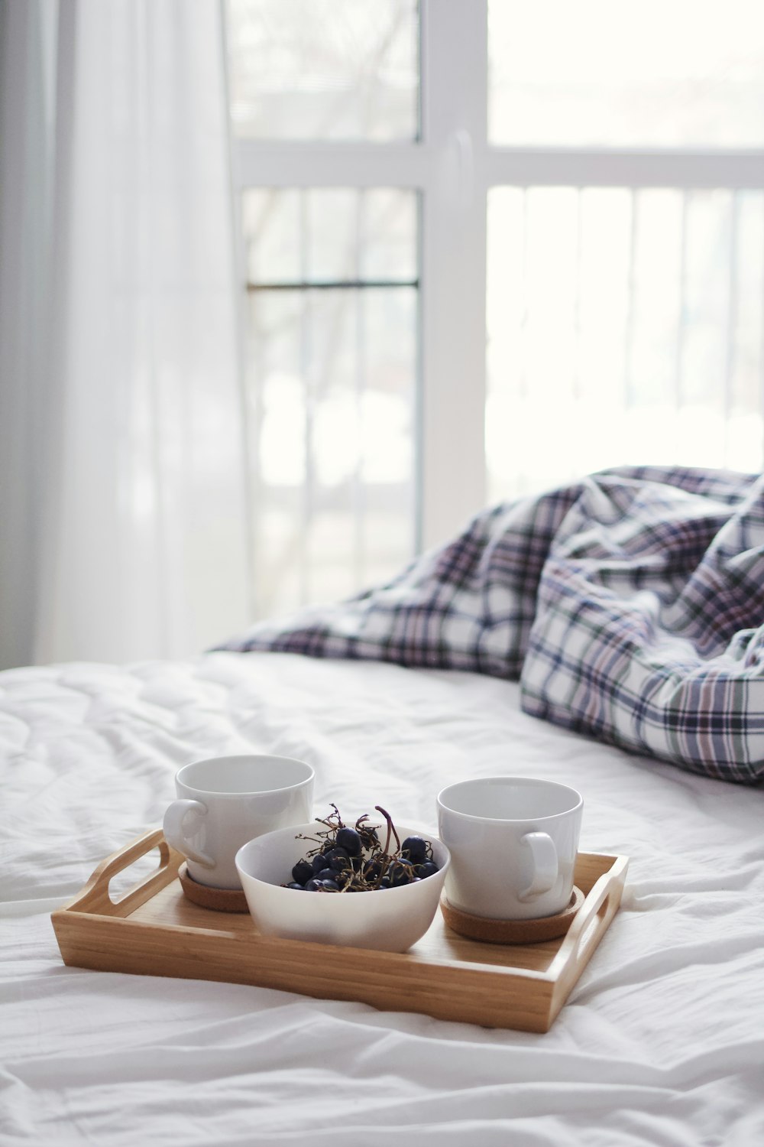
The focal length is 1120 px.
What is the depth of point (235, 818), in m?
0.729
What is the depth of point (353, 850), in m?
0.666
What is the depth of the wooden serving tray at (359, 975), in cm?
66.9
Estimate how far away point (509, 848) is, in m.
0.678
